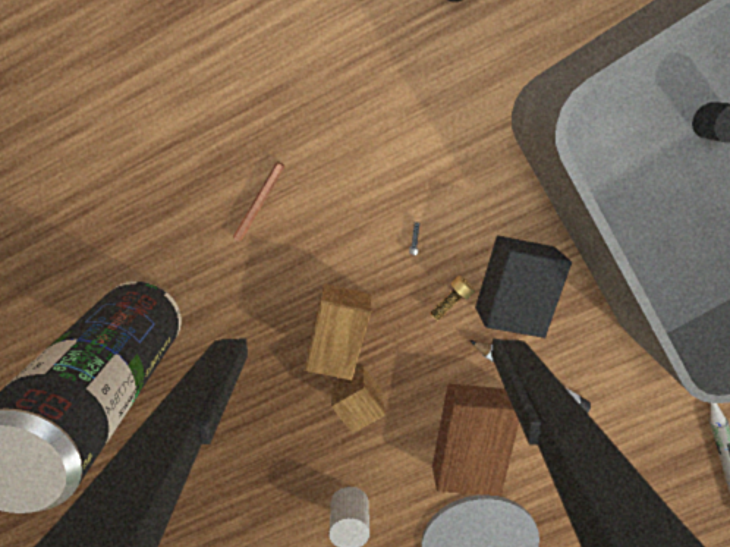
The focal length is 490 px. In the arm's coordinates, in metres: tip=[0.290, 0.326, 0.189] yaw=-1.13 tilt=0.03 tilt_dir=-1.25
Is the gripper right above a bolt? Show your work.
Bolt: at (415, 239)
Spot straight below the gripper: (360, 188)
Gap right in the picture ≈ 0.036 m
Gap up in the picture ≈ -0.034 m
Picture right, in the arm's axes = (cos(yaw), sin(yaw)) = (cos(-1.13), sin(-1.13)) = (0.427, -0.904)
Picture up, in the arm's axes = (-sin(yaw), cos(yaw)) = (0.904, 0.427)
Move = gap right * picture right + gap up * picture up = 0.036 * (0.427, -0.904) + (-0.034) * (0.904, 0.427) = (-0.015, -0.047) m
New position = tip + move = (0.290, 0.326) + (-0.015, -0.047) = (0.275, 0.279) m
Distance to move = sqrt((-0.015)^2 + (-0.047)^2) = 0.049 m
Lined up (within 0.02 m)? 0.049 >= 0.02, so no
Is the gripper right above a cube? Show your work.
Cube: at (358, 399)
Spot straight below the gripper: (360, 188)
Gap right in the picture ≈ -0.002 m
Gap up in the picture ≈ -0.138 m
Picture right, in the arm's axes = (cos(yaw), sin(yaw)) = (cos(-1.13), sin(-1.13)) = (0.427, -0.904)
Picture up, in the arm's axes = (-sin(yaw), cos(yaw)) = (0.904, 0.427)
Move = gap right * picture right + gap up * picture up = -0.002 * (0.427, -0.904) + (-0.138) * (0.904, 0.427) = (-0.126, -0.057) m
New position = tip + move = (0.290, 0.326) + (-0.126, -0.057) = (0.164, 0.269) m
Distance to move = sqrt((-0.126)^2 + (-0.057)^2) = 0.138 m
Lined up (within 0.02 m)? 0.138 >= 0.02, so no
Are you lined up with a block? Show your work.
Block: at (337, 332)
Spot straight below the gripper: (360, 188)
Gap right in the picture ≈ -0.015 m
Gap up in the picture ≈ -0.087 m
Picture right, in the arm's axes = (cos(yaw), sin(yaw)) = (cos(-1.13), sin(-1.13)) = (0.427, -0.904)
Picture up, in the arm's axes = (-sin(yaw), cos(yaw)) = (0.904, 0.427)
Move = gap right * picture right + gap up * picture up = -0.015 * (0.427, -0.904) + (-0.087) * (0.904, 0.427) = (-0.085, -0.024) m
New position = tip + move = (0.290, 0.326) + (-0.085, -0.024) = (0.205, 0.302) m
Distance to move = sqrt((-0.085)^2 + (-0.024)^2) = 0.088 m
Lined up (within 0.02 m)? 0.088 >= 0.02, so no
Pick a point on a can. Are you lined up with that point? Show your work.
Can: at (65, 402)
Spot straight below the gripper: (360, 188)
Gap right in the picture ≈ -0.130 m
Gap up in the picture ≈ -0.066 m
Picture right, in the arm's axes = (cos(yaw), sin(yaw)) = (cos(-1.13), sin(-1.13)) = (0.427, -0.904)
Picture up, in the arm's axes = (-sin(yaw), cos(yaw)) = (0.904, 0.427)
Move = gap right * picture right + gap up * picture up = -0.130 * (0.427, -0.904) + (-0.066) * (0.904, 0.427) = (-0.115, 0.089) m
New position = tip + move = (0.290, 0.326) + (-0.115, 0.089) = (0.175, 0.415) m
Distance to move = sqrt((-0.115)^2 + 0.089^2) = 0.145 m
Lined up (within 0.02 m)? 0.145 >= 0.02, so no
